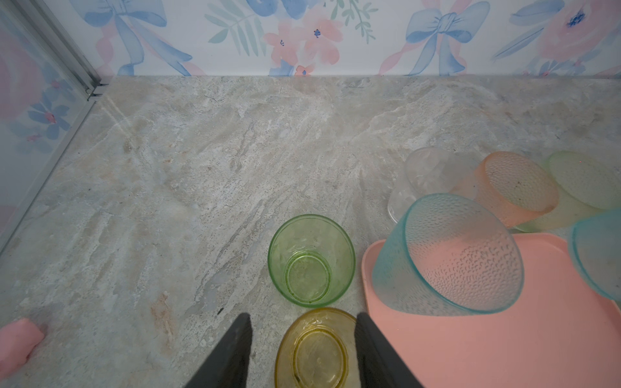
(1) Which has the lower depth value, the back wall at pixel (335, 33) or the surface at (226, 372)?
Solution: The surface at (226, 372).
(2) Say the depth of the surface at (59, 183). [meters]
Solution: 0.300 m.
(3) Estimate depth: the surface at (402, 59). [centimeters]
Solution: 45.2 cm.
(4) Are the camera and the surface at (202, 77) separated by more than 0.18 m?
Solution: Yes.
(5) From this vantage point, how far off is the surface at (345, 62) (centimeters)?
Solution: 45.1 cm.
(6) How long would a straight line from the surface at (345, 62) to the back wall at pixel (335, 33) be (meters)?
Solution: 0.056 m.
